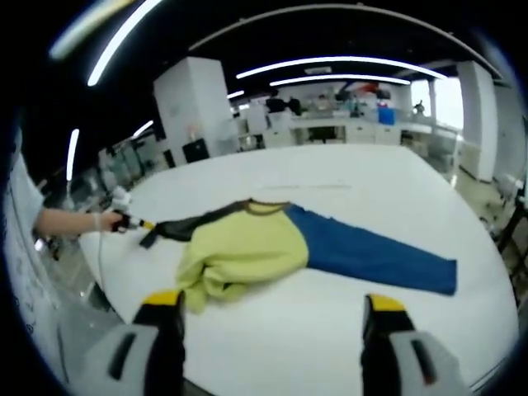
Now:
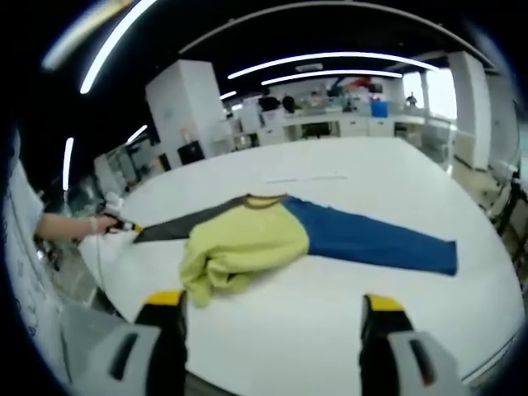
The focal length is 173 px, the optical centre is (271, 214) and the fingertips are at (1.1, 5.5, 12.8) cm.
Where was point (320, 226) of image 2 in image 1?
[321, 238]
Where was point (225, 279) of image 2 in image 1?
[221, 288]
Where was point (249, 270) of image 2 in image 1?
[246, 280]
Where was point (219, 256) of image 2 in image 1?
[216, 265]
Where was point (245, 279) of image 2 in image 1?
[241, 289]
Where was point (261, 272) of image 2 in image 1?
[258, 283]
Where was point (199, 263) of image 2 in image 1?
[196, 270]
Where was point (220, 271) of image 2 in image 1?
[216, 280]
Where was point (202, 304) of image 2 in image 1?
[197, 310]
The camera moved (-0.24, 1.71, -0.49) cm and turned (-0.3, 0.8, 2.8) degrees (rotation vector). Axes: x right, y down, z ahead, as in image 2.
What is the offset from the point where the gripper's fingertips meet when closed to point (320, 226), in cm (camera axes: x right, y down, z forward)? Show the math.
Same point in image 1: (321, 238)
Lens distortion: small
Corrected for the turn = (321, 238) rotated by (0.3, -0.8, -2.8) degrees = (319, 235)
Disparity in y = 235 - 226 = 9 px, too small to triangulate
Depth ≈ 35.3 cm
Right of the camera ≈ 10.3 cm
Down from the camera ≈ 2.5 cm
Offset = (right, down, depth) - fingertips = (10.3, 2.5, 35.3) - (1.1, 5.5, 12.8) = (9.2, -3.0, 22.5) cm
Between the fingers? no
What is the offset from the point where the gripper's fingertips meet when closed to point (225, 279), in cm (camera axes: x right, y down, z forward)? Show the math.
Same point in image 1: (221, 288)
Lens distortion: too large to triangulate
Depth ≈ 26.6 cm
Right of the camera ≈ -7.6 cm
Down from the camera ≈ 10.9 cm
Offset = (right, down, depth) - fingertips = (-7.6, 10.9, 26.6) - (1.1, 5.5, 12.8) = (-8.7, 5.4, 13.8) cm
Between the fingers? no
